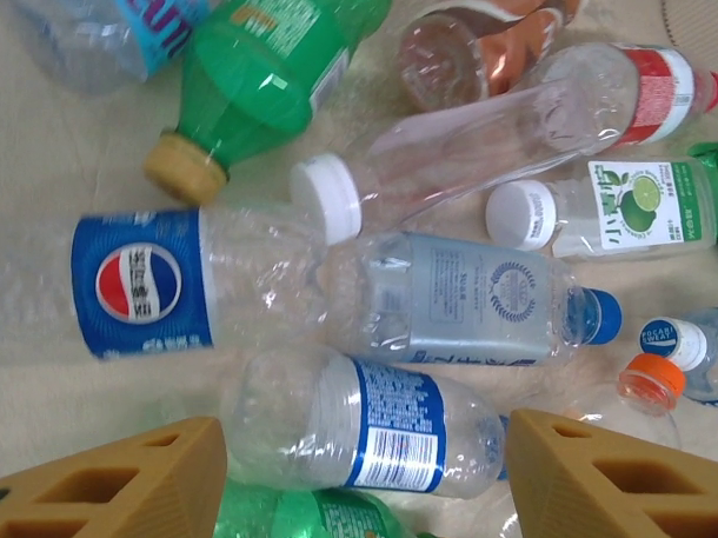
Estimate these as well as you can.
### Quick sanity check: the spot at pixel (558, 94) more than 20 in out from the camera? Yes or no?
no

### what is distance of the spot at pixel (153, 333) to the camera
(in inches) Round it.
6 in

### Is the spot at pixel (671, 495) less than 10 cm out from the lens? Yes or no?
yes

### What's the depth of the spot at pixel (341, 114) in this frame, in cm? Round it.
25 cm

